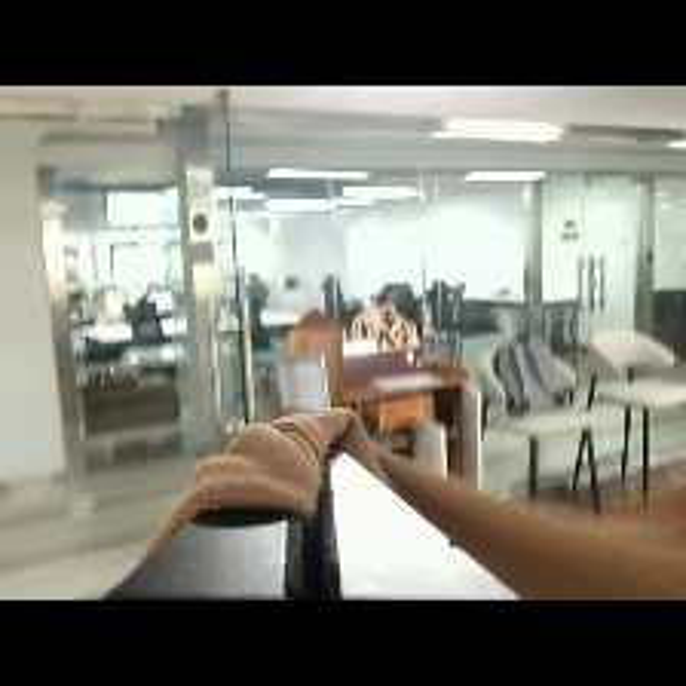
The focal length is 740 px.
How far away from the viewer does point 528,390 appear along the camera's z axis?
3.851 meters

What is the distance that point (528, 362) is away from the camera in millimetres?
3845

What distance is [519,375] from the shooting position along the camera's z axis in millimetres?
3836
